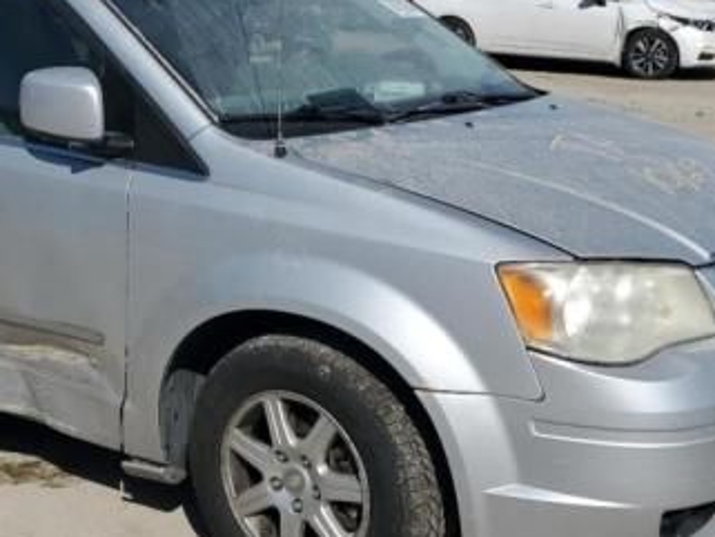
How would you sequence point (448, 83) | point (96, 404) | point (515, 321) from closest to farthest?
point (515, 321), point (96, 404), point (448, 83)

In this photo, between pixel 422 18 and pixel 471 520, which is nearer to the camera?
pixel 471 520

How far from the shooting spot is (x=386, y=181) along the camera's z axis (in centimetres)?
321

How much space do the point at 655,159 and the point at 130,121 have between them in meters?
1.52

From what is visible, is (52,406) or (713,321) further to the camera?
(52,406)

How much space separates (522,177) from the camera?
3346 mm

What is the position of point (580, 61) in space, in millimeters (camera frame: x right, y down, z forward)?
(2964, -2778, 17178)

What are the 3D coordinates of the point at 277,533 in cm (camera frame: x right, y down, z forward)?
(-22, 72, 344)

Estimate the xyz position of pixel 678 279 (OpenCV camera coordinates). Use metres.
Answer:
(0.76, 0.02, 3.09)

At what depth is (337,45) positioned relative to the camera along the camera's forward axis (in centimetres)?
411

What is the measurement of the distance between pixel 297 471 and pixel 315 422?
141 mm

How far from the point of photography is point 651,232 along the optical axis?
10.4 feet

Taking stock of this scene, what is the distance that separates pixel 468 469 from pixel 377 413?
0.83 feet

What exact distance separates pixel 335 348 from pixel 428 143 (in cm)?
71

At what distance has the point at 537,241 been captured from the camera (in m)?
3.02

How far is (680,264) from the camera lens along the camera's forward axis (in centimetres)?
310

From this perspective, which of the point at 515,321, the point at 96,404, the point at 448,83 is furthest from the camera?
the point at 448,83

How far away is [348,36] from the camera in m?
4.20

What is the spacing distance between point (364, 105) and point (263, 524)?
1.27 m

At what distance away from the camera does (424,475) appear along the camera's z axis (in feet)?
10.3

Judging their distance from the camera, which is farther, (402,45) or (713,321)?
(402,45)

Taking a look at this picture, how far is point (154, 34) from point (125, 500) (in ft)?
4.93

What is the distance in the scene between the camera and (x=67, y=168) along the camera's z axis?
3.51 metres
